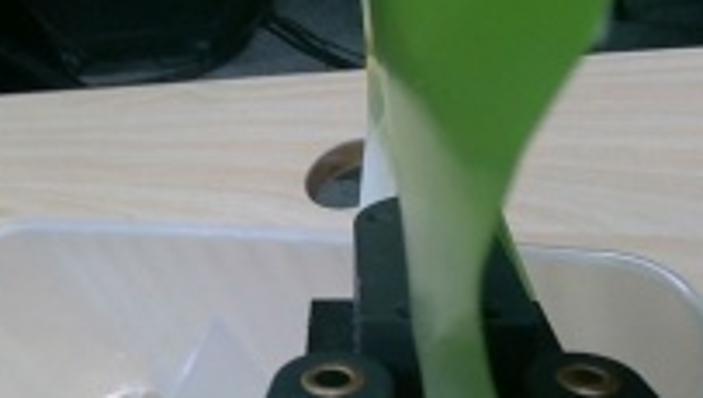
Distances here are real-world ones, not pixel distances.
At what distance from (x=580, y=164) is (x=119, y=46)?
160.4 centimetres

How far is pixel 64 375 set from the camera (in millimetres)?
290

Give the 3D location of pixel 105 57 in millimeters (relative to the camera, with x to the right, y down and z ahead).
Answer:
(-582, -336, 1785)

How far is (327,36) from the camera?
173.1 centimetres

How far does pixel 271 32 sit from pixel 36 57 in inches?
21.24

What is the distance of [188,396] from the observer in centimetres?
22.6

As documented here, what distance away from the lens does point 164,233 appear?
0.232 meters

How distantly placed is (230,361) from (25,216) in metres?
0.238

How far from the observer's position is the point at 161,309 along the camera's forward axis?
263mm

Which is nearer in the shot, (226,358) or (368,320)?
(368,320)

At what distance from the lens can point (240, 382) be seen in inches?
9.86

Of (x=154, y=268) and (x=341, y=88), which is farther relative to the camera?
(x=341, y=88)

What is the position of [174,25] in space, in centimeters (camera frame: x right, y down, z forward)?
(-40.2, -39.4, 171.9)

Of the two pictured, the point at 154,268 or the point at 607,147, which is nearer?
the point at 154,268

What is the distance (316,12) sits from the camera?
182.4cm

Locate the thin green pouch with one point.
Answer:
(465, 147)

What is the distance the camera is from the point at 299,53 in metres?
1.738
